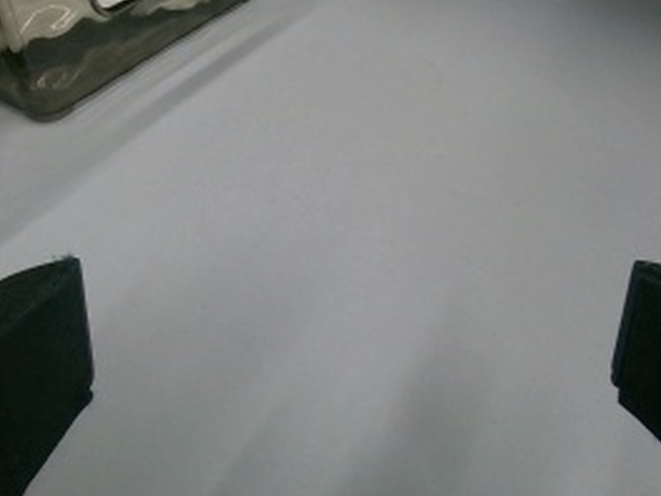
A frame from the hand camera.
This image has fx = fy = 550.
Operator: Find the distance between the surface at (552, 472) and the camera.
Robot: Roughly 149 millimetres from the viewpoint.
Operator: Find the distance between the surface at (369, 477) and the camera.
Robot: Roughly 141 millimetres from the viewpoint.
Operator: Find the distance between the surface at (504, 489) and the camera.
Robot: Roughly 144 millimetres from the viewpoint.
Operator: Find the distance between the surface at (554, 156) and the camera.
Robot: Roughly 239 millimetres from the viewpoint.
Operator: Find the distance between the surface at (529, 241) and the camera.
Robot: Roughly 204 millimetres from the viewpoint.
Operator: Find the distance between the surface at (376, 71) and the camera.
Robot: Roughly 266 millimetres from the viewpoint.
